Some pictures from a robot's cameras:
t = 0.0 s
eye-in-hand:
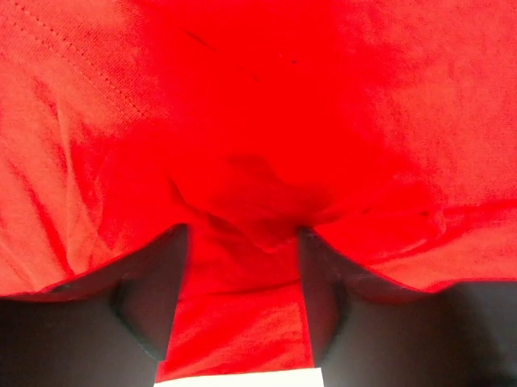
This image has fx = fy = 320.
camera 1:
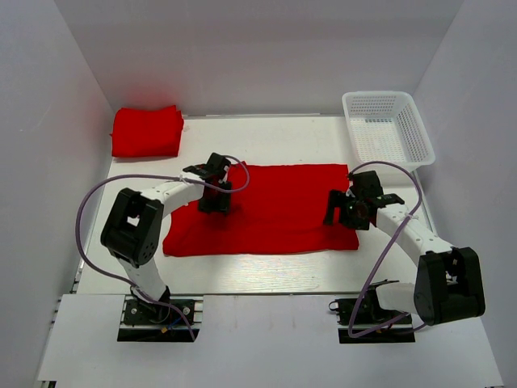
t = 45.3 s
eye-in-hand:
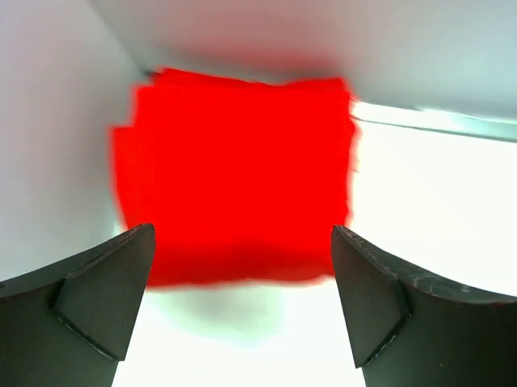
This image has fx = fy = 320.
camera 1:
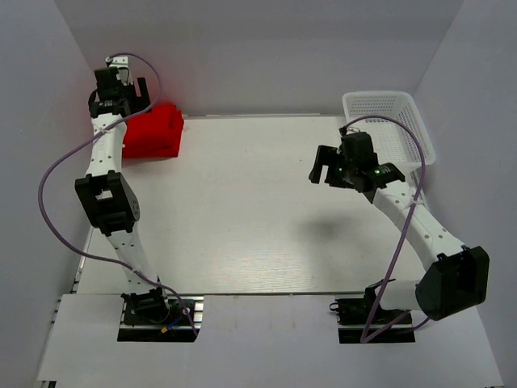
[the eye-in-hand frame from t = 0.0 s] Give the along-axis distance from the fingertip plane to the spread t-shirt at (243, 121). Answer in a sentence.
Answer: The gripper's remaining advance to be level with the spread t-shirt at (243, 121) is 26 millimetres.
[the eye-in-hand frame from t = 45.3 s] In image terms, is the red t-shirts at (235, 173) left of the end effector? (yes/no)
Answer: Yes
